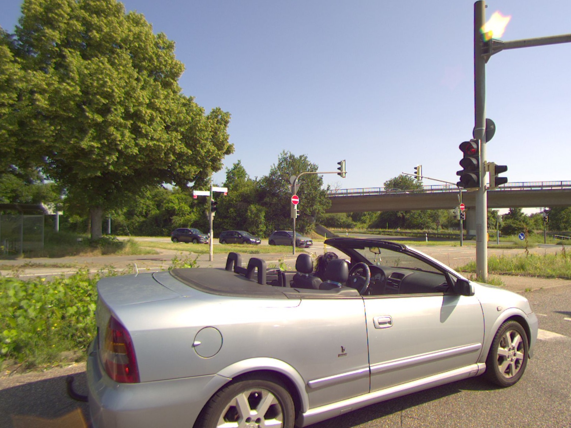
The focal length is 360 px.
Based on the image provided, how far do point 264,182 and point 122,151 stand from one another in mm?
30893

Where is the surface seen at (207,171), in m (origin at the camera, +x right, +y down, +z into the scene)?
(-5.07, -2.67, 23.95)

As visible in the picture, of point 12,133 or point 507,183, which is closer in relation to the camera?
point 12,133

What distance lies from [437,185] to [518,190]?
36.6 ft

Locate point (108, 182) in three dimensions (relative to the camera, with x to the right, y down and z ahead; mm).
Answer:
(-10052, -1741, 21178)

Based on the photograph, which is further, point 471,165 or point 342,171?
point 342,171

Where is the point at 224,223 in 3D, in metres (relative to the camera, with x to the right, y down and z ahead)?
(-8.37, 1.20, 50.34)

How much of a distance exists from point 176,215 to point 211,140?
33.7 metres

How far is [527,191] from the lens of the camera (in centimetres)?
5050

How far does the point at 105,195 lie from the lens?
22051 mm

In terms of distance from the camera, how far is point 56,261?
15477mm

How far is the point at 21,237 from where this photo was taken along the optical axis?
23.7 meters

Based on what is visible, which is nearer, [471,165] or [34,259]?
[471,165]

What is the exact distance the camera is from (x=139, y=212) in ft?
203

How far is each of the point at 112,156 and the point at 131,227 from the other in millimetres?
43765

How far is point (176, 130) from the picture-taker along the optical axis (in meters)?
18.2

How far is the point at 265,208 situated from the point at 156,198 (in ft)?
72.2

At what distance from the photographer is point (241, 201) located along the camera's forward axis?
50.2m

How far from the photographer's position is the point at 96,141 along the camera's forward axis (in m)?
16.9

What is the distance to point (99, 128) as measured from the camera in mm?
17112

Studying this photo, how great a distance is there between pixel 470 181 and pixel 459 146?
87 centimetres

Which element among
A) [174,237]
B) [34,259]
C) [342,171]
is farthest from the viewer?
[174,237]

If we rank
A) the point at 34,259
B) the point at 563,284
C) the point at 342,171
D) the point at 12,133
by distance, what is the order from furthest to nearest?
the point at 342,171, the point at 12,133, the point at 34,259, the point at 563,284
